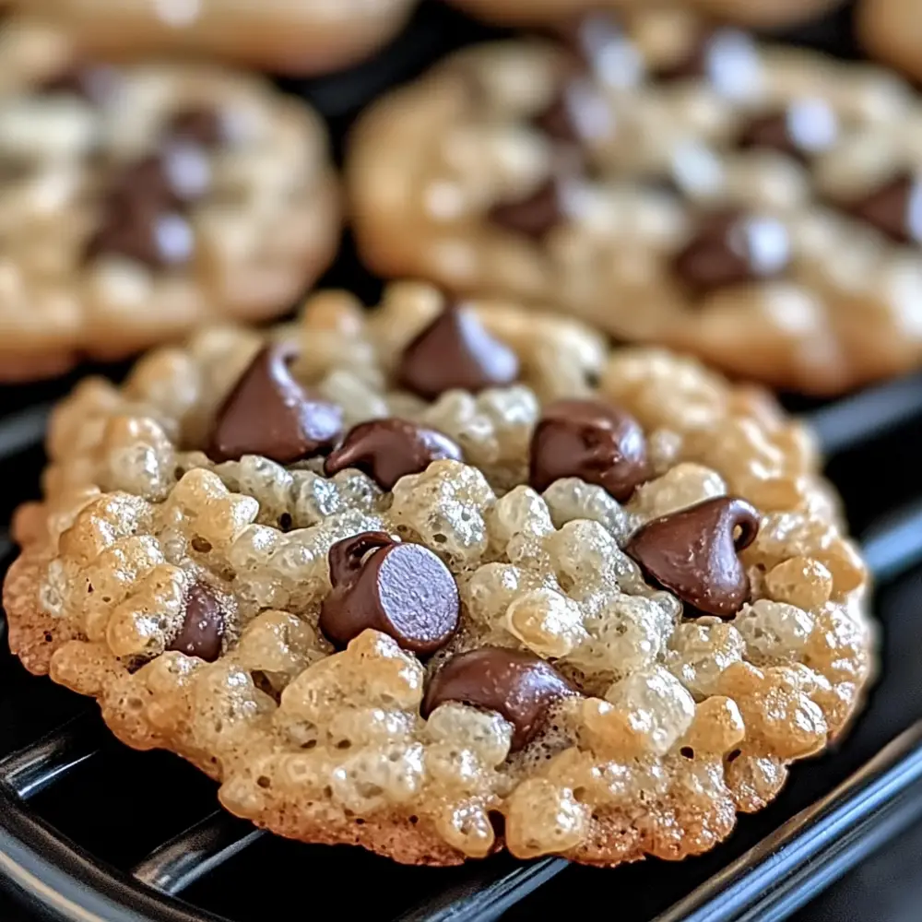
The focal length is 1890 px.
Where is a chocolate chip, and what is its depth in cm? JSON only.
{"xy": [500, 687], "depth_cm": 13.7}
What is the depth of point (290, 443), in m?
0.153
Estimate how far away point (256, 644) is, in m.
0.139
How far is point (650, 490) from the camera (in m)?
0.154
